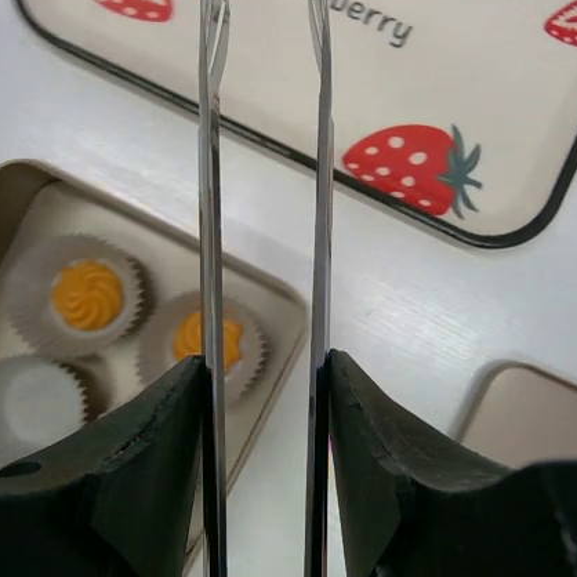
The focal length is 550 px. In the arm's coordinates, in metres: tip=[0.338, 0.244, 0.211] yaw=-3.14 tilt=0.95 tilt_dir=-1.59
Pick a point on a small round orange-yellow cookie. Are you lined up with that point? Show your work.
Small round orange-yellow cookie: pixel (87, 290)
Spot straight below the gripper: (271, 350)
Error right in the image ≈ -0.107 m
Error up in the image ≈ 0.036 m
Image right, in the arm's axes = (cos(yaw), sin(yaw)) = (cos(-3.14), sin(-3.14)) = (-1.000, -0.002)
Image up, in the arm's axes = (-sin(yaw), cos(yaw)) = (0.002, -1.000)
Move = error right * image right + error up * image up = -0.107 * (-1.000, -0.002) + 0.036 * (0.002, -1.000) = (0.107, -0.036) m
Target = tip + move = (0.338, 0.244) + (0.107, -0.036) = (0.445, 0.208) m
Distance to move = sqrt(0.107^2 + (-0.036)^2) = 0.113 m
Lined up (within 0.02 m)? 0.113 >= 0.02, so no
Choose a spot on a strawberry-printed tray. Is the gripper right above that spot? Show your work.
Strawberry-printed tray: pixel (478, 66)
Spot straight below the gripper: (271, 350)
Error right in the image ≈ 0.128 m
Error up in the image ≈ 0.172 m
Image right, in the arm's axes = (cos(yaw), sin(yaw)) = (cos(-3.14), sin(-3.14)) = (-1.000, -0.002)
Image up, in the arm's axes = (-sin(yaw), cos(yaw)) = (0.002, -1.000)
Move = error right * image right + error up * image up = 0.128 * (-1.000, -0.002) + 0.172 * (0.002, -1.000) = (-0.128, -0.172) m
Target = tip + move = (0.338, 0.244) + (-0.128, -0.172) = (0.210, 0.072) m
Distance to move = sqrt((-0.128)^2 + (-0.172)^2) = 0.214 m
Lined up (within 0.02 m)? 0.214 >= 0.02, so no
